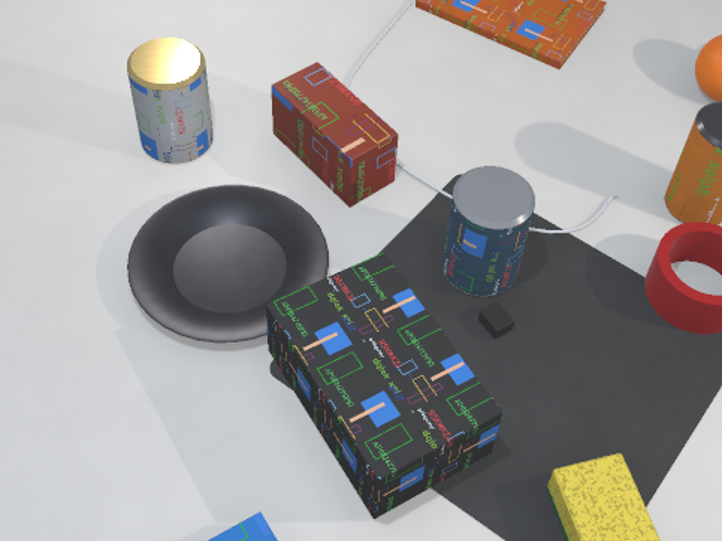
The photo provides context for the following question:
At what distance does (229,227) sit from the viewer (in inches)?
40.06

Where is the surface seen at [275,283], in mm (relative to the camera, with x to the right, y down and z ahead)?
(-80, 12, 980)

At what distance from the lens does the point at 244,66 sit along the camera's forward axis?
1162 millimetres

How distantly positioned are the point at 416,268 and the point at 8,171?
0.42 metres

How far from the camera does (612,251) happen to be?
3.351 ft

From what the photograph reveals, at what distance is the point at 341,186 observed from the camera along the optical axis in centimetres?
103.2

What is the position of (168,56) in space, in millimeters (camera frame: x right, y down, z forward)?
(-186, -207, 1006)

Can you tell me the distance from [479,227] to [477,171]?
61mm

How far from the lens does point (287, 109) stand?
1042 millimetres

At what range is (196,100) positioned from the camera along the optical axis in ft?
3.32

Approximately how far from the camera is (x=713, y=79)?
3.657ft

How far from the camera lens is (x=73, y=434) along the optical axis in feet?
2.90

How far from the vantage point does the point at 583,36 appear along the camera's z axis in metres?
1.22

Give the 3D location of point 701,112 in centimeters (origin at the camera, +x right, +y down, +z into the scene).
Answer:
(32.6, -15.1, 97.2)
